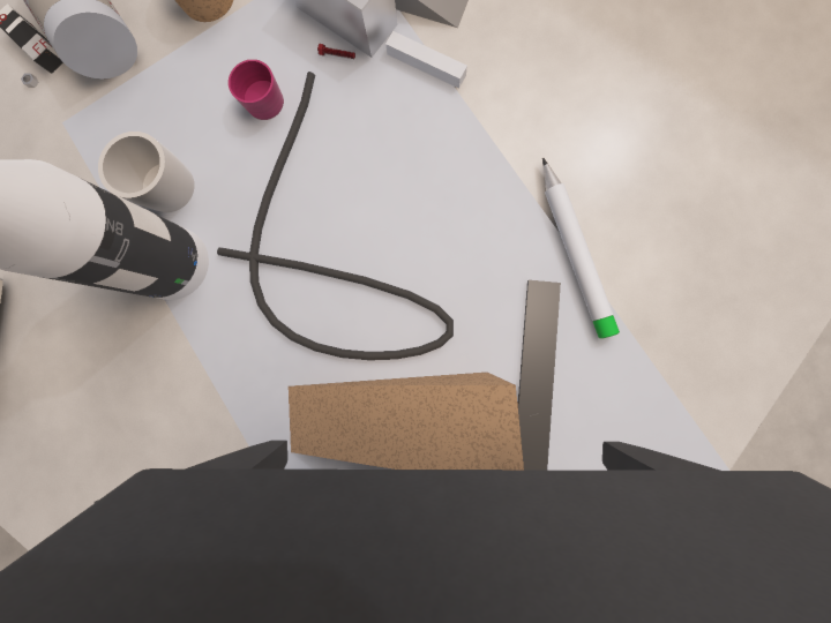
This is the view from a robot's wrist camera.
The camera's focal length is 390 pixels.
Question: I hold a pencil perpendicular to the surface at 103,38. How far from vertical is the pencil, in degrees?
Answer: 90

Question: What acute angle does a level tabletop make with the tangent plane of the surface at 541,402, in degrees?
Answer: 0

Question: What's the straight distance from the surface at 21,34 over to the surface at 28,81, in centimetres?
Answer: 3.5

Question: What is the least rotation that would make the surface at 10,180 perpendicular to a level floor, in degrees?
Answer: 27

